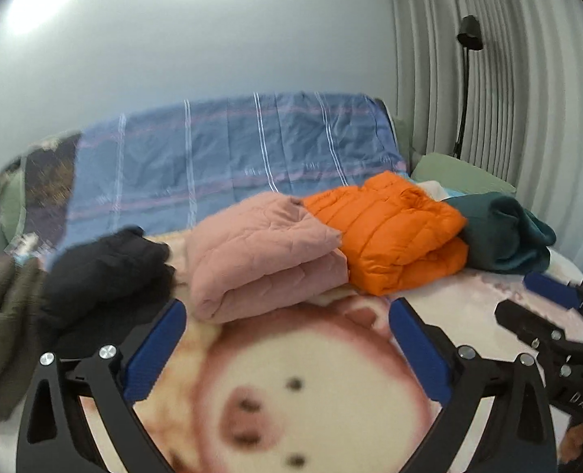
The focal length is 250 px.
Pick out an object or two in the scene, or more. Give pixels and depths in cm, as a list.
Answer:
- black garment (107, 271): 25.0 cm
- dark teal garment (501, 231): 30.1 cm
- pink quilted jacket (261, 251): 30.5 cm
- orange puffer jacket (391, 231): 34.2 cm

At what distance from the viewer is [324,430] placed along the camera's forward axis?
0.187 meters

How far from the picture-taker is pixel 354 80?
1199 mm

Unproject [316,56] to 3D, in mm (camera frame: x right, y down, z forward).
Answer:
(140, -960, 1080)

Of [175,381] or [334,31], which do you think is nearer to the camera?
[175,381]

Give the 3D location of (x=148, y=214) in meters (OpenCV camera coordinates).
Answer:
(-0.521, -0.077, 0.802)

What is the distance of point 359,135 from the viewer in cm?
108.9

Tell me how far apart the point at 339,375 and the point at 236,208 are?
11.55 inches

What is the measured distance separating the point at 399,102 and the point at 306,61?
0.684 metres

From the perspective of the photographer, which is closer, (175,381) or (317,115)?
(175,381)

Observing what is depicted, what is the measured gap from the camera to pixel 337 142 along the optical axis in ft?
3.480

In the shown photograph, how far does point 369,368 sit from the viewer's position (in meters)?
0.248

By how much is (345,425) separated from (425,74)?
161.3 centimetres

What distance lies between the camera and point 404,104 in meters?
1.326

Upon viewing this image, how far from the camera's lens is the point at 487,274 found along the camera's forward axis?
0.341 metres

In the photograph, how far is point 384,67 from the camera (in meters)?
1.221

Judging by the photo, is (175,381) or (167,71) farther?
(167,71)

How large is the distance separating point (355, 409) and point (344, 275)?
19.9 centimetres
